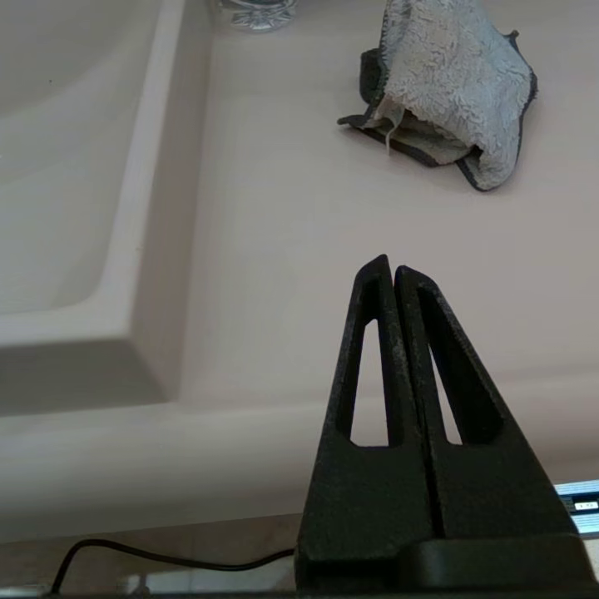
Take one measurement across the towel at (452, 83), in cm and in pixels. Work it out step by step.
Physical size ≈ 9.5 cm
Endpoints: (375, 48), (524, 116)
Apparent size = √((524 - 375)² + (116 - 48)²) = 164 px
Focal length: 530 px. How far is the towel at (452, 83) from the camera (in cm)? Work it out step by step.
Distance from the camera = focal length × physical size / apparent size = 530 × 9.5 / 164 = 30.7 cm
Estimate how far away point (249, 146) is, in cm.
33.4
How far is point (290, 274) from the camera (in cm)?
27.8
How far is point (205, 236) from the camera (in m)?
0.29
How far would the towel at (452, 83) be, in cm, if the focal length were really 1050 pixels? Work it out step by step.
Distance from the camera = focal length × physical size / apparent size = 1050 × 9.5 / 164 = 60.8 cm
